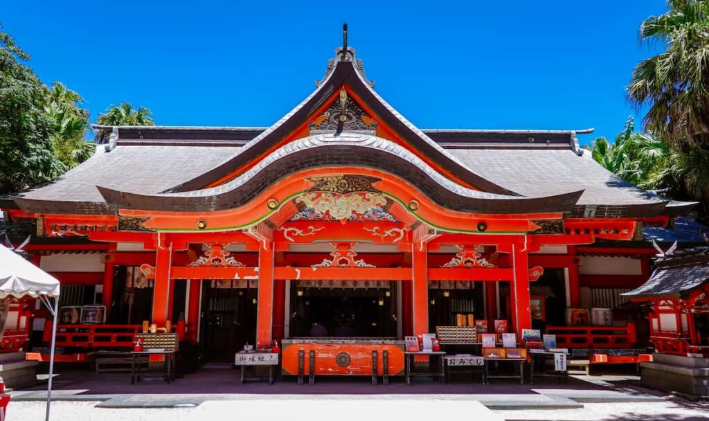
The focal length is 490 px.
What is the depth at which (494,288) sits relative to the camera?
13023mm

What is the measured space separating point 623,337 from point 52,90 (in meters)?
27.4

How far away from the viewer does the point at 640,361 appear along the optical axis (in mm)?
9750

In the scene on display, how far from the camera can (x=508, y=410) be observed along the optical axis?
24.1 ft

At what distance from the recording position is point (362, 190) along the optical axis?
9398 mm

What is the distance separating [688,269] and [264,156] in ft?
26.6

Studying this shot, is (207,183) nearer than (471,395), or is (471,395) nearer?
(471,395)

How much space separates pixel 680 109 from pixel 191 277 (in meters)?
10.9

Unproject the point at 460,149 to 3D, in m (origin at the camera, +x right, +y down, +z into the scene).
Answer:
(3.05, -1.75, 14.25)

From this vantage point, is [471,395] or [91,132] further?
[91,132]

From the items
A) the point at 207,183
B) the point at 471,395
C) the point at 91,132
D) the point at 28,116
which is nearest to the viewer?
the point at 471,395

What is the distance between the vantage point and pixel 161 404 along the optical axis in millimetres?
7332

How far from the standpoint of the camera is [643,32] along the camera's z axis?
1141 cm

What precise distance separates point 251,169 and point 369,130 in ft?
8.27

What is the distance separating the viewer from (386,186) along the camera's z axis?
9164 millimetres

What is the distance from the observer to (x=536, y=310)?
41.7ft

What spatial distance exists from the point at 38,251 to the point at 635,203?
14.0 meters

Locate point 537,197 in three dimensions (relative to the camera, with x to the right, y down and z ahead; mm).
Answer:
(3269, -229, 8820)

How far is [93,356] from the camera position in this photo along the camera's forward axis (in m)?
11.4

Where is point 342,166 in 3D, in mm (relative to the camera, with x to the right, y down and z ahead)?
(-212, -771, 8664)

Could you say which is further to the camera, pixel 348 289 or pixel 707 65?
pixel 348 289

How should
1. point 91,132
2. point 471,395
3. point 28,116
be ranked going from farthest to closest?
point 91,132, point 28,116, point 471,395

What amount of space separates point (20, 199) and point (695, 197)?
16535mm
